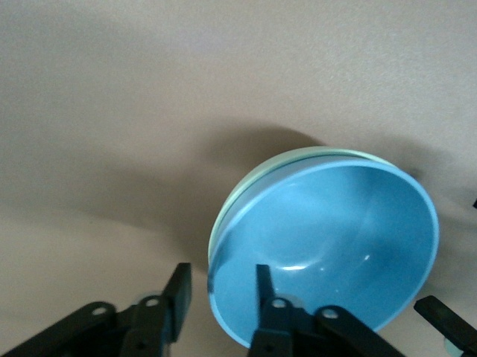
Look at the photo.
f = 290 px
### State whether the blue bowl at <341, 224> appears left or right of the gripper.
Right.

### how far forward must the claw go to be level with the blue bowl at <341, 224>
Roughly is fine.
Approximately 5 centimeters.

